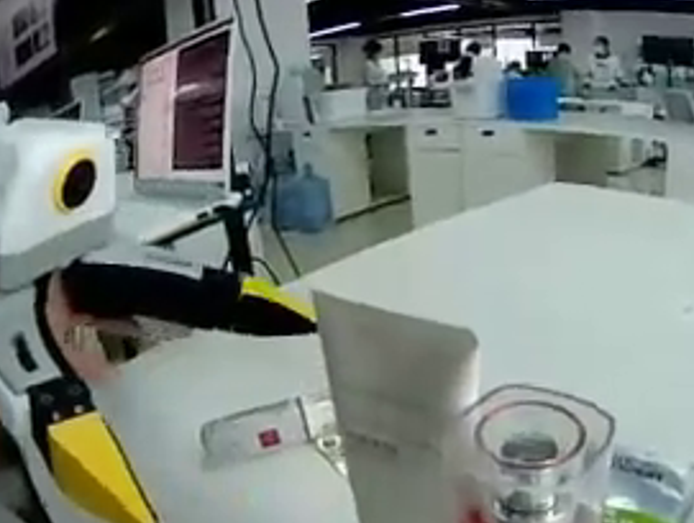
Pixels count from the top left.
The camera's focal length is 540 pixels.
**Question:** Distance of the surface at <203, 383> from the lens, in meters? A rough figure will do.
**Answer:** I'd say 0.52 meters.

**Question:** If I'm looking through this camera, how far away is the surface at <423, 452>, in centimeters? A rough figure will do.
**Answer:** Maybe 15 centimeters.

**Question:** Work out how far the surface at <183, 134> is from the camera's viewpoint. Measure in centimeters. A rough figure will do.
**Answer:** About 76 centimeters from the camera.

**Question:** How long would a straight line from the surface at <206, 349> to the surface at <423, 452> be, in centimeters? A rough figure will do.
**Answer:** Around 48 centimeters.

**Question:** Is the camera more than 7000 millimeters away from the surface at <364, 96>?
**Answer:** No

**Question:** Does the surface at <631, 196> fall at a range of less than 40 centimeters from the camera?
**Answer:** No

